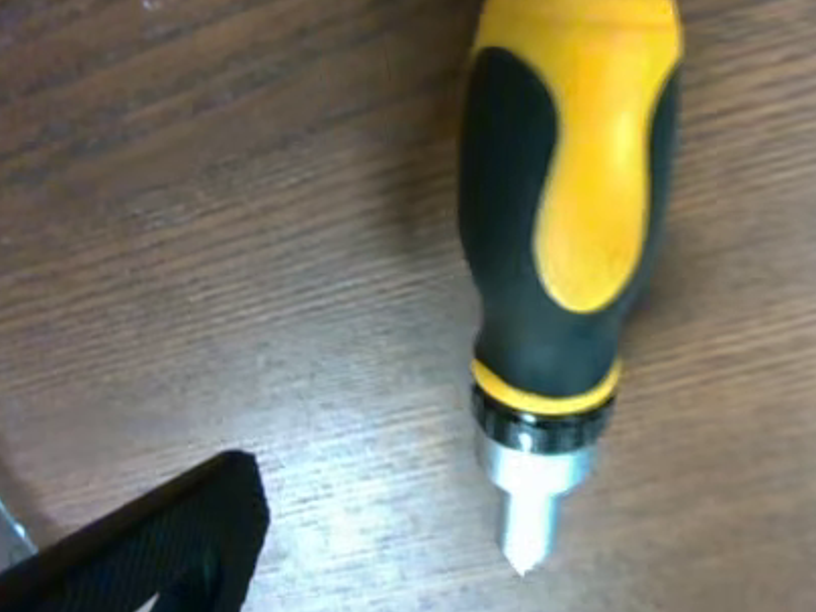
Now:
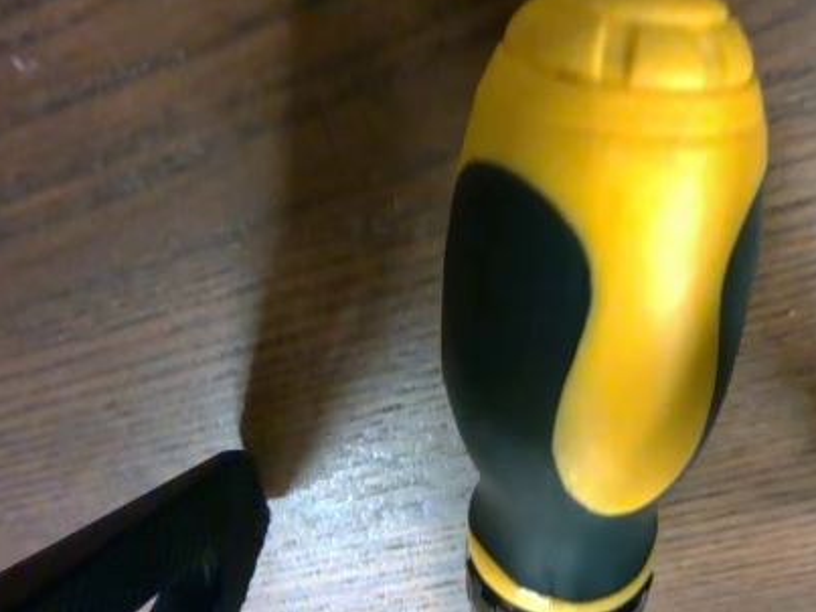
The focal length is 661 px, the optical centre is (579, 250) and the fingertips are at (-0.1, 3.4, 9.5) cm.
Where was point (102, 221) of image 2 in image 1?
[198, 127]
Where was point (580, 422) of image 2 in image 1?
[553, 233]
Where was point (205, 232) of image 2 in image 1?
[276, 135]
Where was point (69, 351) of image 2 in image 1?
[163, 235]
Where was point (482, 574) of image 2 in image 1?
[483, 385]
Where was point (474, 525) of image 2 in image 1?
[478, 351]
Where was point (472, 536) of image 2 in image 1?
[476, 360]
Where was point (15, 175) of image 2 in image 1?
[135, 89]
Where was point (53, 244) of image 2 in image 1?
[159, 145]
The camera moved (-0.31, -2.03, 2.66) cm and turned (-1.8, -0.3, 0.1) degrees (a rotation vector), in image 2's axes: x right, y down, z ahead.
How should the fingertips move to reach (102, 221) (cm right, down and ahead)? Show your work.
Match in image 1: (198, 127)
Lens distortion: small
With the camera's turn undone = (198, 127) rotated by (1.8, 0.3, -0.1) degrees = (200, 106)
Disparity in y = 106 - 221 = -115 px
Pixels from centre = 106 - 250 = -144 px
Depth = (focal length * move down - pixels from centre * move ahead) / disparity = (661 * (-2.03) - (-144) * 2.66) / (-115) = (-1341.83 - (-383.04)) / (-115) = -958.79 / (-115) = 8.3 cm
Right of the camera = (x - centre x) * depth / focal length = (102 - 579) * 8.3 / 661 = -6.0 cm
Down from the camera = (y - centre y) * depth / focal length = (221 - 250) * 8.3 / 661 = -0.4 cm
Offset = (right, down, depth) - fingertips = (-6.0, -0.4, 8.3) - (-0.1, 3.4, 9.5) = (-5.9, -3.8, -1.2) cm
Would closing now pinch that exact spot? no
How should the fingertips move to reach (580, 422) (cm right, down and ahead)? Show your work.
Match in image 1: (553, 233)
Lens distortion: small
With the camera's turn undone = (553, 233) rotated by (1.8, 0.3, -0.1) degrees = (556, 212)
Disparity in y = 212 - 422 = -210 px
Pixels from centre = 212 - 250 = -38 px
Depth = (focal length * move down - pixels from centre * move ahead) / disparity = (661 * (-2.03) - (-38) * 2.66) / (-210) = (-1341.83 - (-101.08)) / (-210) = -1240.75 / (-210) = 5.9 cm
Right of the camera = (x - centre x) * depth / focal length = (580 - 579) * 5.9 / 661 = 0.0 cm
Down from the camera = (y - centre y) * depth / focal length = (422 - 250) * 5.9 / 661 = 1.5 cm
Offset = (right, down, depth) - fingertips = (0.0, 1.5, 5.9) - (-0.1, 3.4, 9.5) = (0.1, -1.9, -3.6) cm
Would closing now pinch that exact spot? no
